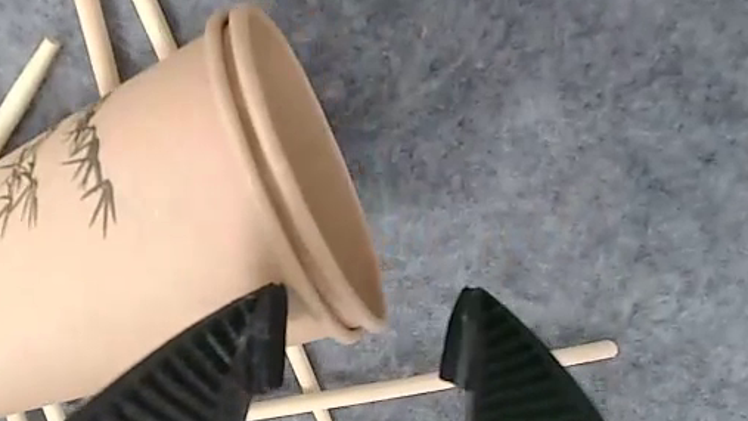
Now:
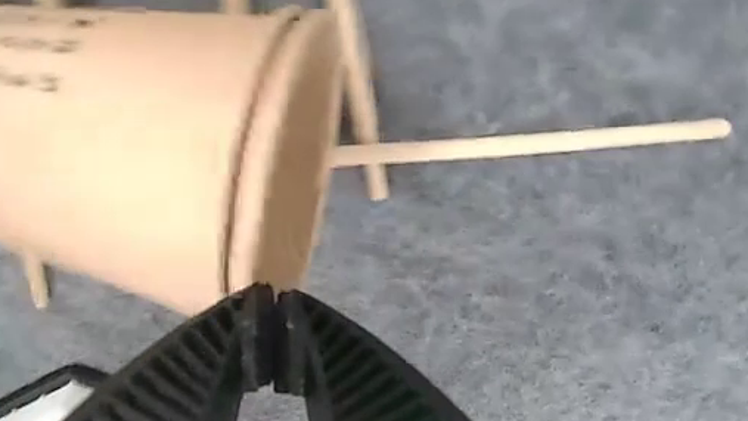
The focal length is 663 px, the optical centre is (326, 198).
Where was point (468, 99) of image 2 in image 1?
[381, 348]
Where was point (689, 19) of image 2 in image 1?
[559, 268]
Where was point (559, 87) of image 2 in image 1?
hidden
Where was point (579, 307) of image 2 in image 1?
out of view
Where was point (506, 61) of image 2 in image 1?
[407, 316]
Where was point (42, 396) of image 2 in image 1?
out of view
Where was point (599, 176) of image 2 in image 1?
hidden
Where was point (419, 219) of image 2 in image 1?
out of view
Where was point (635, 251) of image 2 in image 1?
out of view
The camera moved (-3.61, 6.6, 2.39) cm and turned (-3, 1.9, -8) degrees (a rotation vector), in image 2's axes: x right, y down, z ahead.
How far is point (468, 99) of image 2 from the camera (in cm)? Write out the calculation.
In image 1: (381, 348)
Lens distortion: small
Corrected for the turn = (381, 348) rotated by (3, -1.9, 8) degrees = (340, 316)
Disparity in y = 316 − 99 = 217 px
Pixels from centre = 316 − 198 = 118 px
Depth = (focal length × move down − pixels from centre × move ahead) ÷ disparity = (663 × 6.6 − 118 × 2.39) ÷ 217 = (4375.8 − 282.02) ÷ 217 = 4093.78 ÷ 217 = 18.9 cm
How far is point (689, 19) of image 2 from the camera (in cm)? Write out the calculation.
In image 1: (559, 268)
Lens distortion: small
Corrected for the turn = (559, 268) rotated by (3, -1.9, 8) degrees = (524, 262)
Disparity in y = 262 − 19 = 243 px
Pixels from centre = 262 − 198 = 64 px
Depth = (focal length × move down − pixels from centre × move ahead) ÷ disparity = (663 × 6.6 − 64 × 2.39) ÷ 243 = (4375.8 − 152.96) ÷ 243 = 4222.84 ÷ 243 = 17.4 cm
